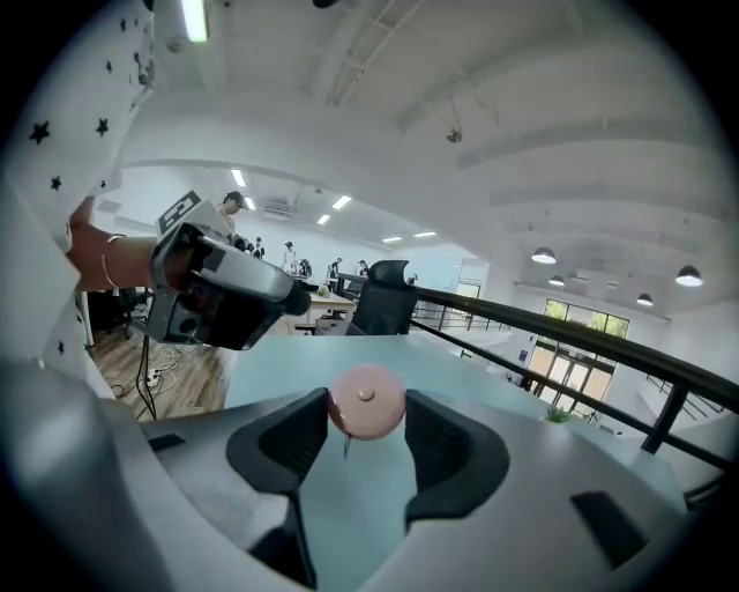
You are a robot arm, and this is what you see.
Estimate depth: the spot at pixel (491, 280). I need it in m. Around 4.618 meters.
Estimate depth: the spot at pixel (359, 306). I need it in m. Around 1.212 meters.
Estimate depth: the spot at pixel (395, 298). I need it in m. Around 0.988 meters.
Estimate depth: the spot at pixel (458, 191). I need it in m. Around 3.005 meters.
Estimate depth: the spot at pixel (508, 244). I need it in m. Around 4.450 meters.
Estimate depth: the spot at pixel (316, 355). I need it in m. Around 0.506 meters.
